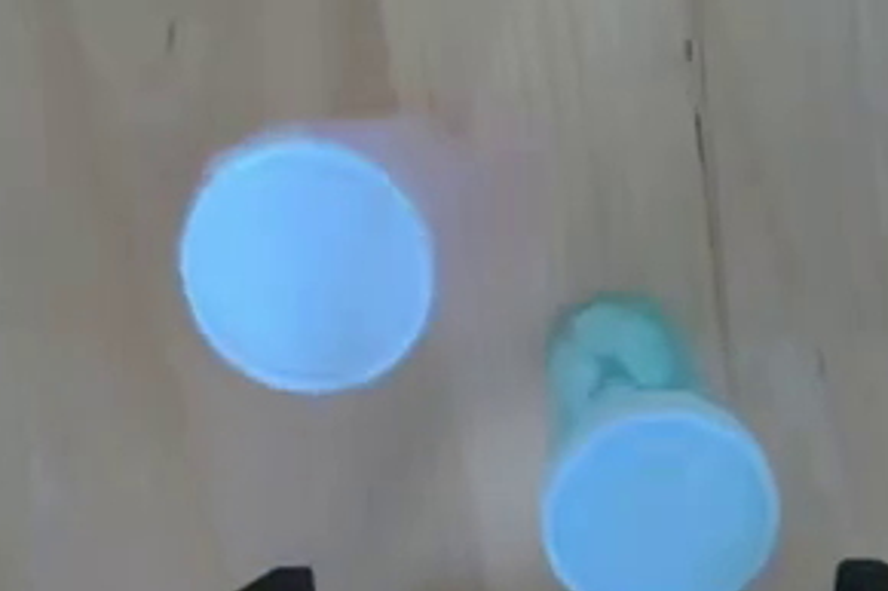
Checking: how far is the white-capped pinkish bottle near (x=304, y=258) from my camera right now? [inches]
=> 3.9 inches
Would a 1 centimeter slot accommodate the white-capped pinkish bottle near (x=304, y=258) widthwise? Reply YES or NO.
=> NO
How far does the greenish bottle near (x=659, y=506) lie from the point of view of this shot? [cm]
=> 10.7 centimeters
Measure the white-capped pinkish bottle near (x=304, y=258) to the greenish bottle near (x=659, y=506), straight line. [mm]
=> 46 millimeters
